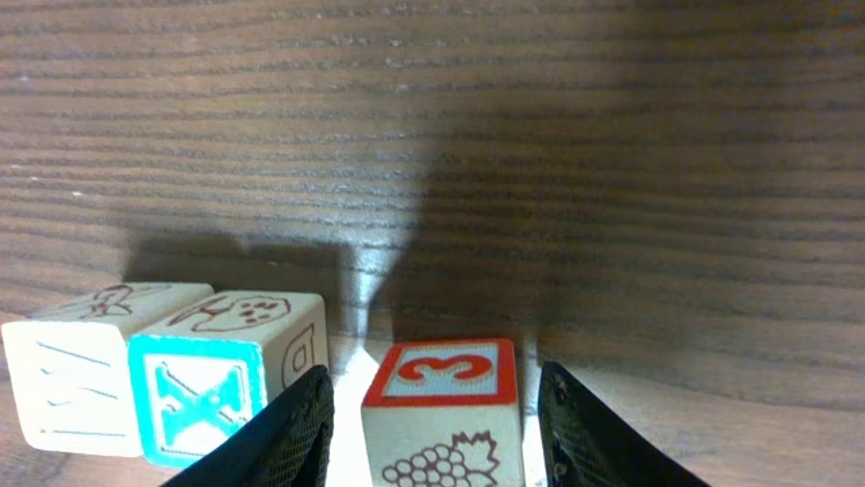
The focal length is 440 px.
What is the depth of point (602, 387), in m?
0.104
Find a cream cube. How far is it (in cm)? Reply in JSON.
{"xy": [223, 353], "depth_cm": 8.4}
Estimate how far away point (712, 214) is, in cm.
9.3
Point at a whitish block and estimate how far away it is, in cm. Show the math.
Location: (439, 401)
Endpoints: (362, 418), (518, 412)
Size in the image = sqrt((518 - 362)**2 + (418 - 412)**2) = 156 px
Real size ~ 2.9 cm
Depth = focal length * real size / size in the image = 440 * 2.9 / 156 = 8.2 cm
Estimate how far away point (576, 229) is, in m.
0.098
